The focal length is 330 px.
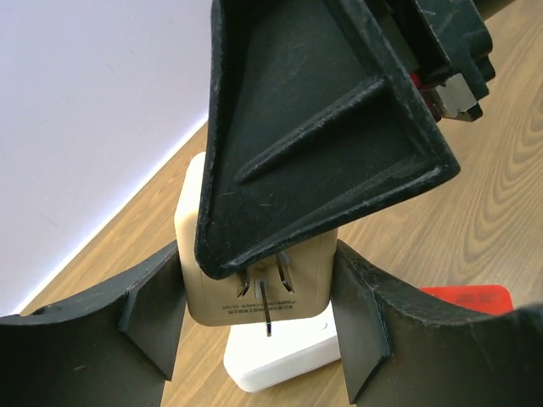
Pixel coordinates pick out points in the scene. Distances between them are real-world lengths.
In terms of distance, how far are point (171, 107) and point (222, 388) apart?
0.50m

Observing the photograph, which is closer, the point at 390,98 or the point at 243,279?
the point at 390,98

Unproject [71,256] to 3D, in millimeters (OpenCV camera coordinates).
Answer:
(-342, 82, 557)

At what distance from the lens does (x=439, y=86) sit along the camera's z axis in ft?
0.30

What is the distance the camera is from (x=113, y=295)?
3.29 inches

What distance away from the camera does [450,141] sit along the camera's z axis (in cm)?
33.9

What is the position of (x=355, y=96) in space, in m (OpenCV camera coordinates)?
(0.019, -0.026, 0.077)

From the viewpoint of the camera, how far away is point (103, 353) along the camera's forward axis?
2.74 inches

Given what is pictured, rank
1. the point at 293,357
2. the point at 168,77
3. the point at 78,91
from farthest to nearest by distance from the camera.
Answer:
1. the point at 168,77
2. the point at 78,91
3. the point at 293,357

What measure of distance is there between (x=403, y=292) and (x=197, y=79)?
2.092 feet

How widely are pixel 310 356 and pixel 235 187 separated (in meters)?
0.18

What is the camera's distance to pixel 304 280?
0.12 metres

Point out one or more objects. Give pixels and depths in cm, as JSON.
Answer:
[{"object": "plug", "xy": [310, 271], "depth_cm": 12.2}]

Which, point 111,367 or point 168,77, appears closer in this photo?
point 111,367

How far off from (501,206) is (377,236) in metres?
0.10

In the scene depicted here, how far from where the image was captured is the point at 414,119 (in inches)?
2.84

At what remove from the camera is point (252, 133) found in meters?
0.09

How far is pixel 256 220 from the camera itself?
0.322 ft
